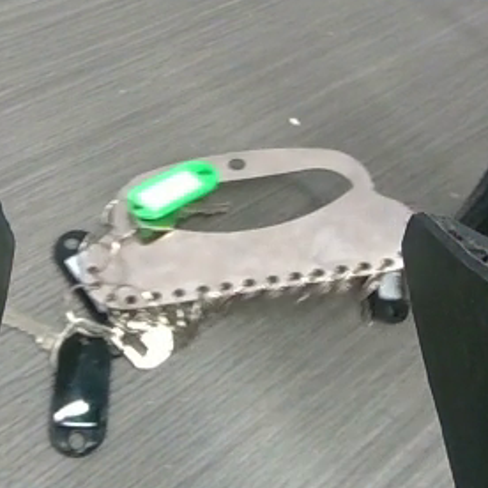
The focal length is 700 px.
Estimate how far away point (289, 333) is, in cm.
31.0
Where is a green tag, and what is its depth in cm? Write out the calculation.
Pixel: (158, 197)
Opposite edges: (130, 213), (217, 169)
Size in the image = sqrt((217 - 130)^2 + (213 - 169)^2) = 97 px
Actual size: about 4.8 cm
Distance = focal length * actual size / size in the image = 700 * 4.8 / 97 = 34.6 cm
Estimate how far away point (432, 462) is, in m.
0.29
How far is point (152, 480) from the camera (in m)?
0.26
